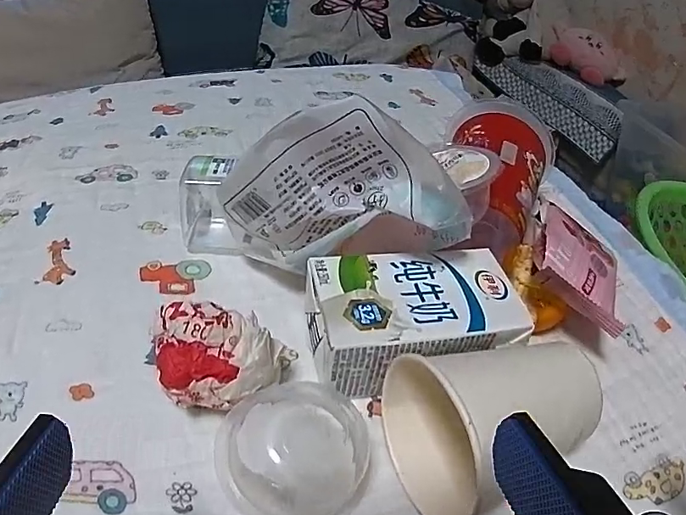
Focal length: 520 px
| range to the crumpled red-white wrapper at pixel (212, 353) | 22.2 cm |
| the crumpled red-white wrapper at pixel (212, 353) span across | 6.0 cm |
| nearer to lens (the patterned tablecloth at pixel (25, 340) / the tipped white paper cup at pixel (483, 425)) | The tipped white paper cup |
| camera range to the milk carton at pixel (415, 315) | 24.1 cm |
